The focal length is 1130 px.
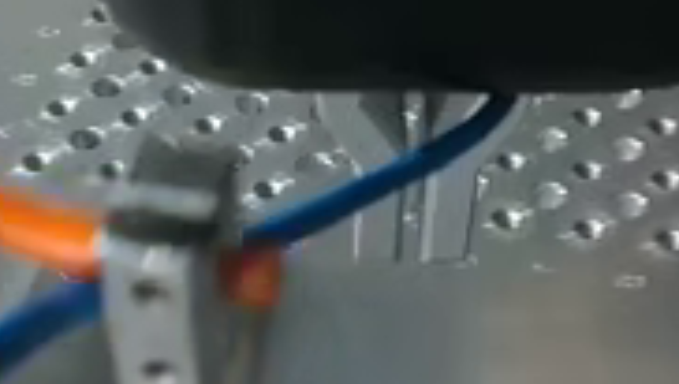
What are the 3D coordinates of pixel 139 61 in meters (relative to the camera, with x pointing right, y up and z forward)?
(-0.056, 0.036, 0.315)

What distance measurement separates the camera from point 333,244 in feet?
0.900

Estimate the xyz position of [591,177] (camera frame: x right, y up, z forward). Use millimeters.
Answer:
(65, 4, 295)

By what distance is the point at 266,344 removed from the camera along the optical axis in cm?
25.4

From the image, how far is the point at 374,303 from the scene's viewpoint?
0.263m

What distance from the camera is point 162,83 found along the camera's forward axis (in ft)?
1.014

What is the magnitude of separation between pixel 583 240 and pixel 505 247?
0.065 ft

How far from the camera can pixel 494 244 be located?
276 mm

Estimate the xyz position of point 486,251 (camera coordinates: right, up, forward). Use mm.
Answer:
(35, -14, 274)

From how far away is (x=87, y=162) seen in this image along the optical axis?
0.289 metres

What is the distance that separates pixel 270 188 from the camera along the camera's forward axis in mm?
286

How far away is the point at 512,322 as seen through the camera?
26.0 centimetres

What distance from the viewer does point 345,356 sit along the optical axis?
253 mm
